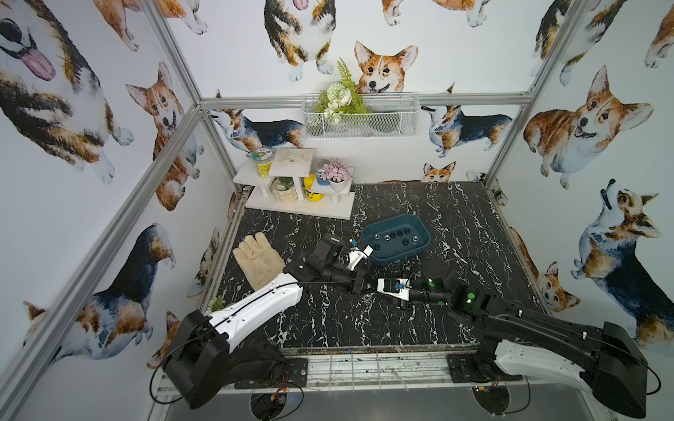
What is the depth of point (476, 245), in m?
1.03
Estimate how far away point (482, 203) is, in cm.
117.7
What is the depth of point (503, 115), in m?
1.03
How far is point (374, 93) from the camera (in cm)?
94.7
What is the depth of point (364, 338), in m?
0.82
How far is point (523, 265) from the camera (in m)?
1.03
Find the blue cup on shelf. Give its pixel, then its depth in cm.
(319, 164), 98.5 cm
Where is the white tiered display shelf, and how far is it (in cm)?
(291, 187), 110.8 cm
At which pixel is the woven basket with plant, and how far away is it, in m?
(285, 192), 1.106 m
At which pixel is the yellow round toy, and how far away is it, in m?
(309, 181), 1.065 m
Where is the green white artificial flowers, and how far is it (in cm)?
(342, 97), 78.8 cm
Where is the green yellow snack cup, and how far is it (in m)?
(263, 157), 0.995 m
